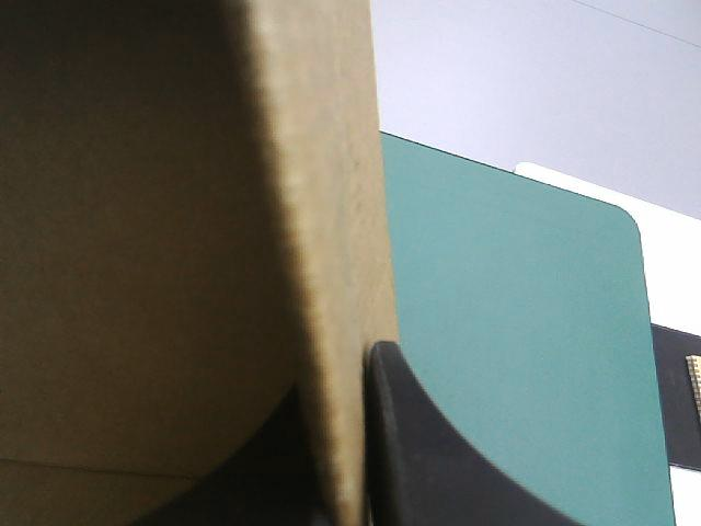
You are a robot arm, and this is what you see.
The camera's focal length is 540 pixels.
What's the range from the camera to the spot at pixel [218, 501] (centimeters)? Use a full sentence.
The image puts the spot at pixel [218, 501] at a depth of 6.3 cm.
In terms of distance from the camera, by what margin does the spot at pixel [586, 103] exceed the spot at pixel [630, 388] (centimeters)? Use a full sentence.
Along the optical axis, the spot at pixel [586, 103] is offset behind the spot at pixel [630, 388] by 21.7 cm.
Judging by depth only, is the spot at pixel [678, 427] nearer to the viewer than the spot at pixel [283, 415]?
no
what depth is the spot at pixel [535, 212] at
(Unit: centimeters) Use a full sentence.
The camera is separated from the spot at pixel [535, 212] by 60.3 cm.
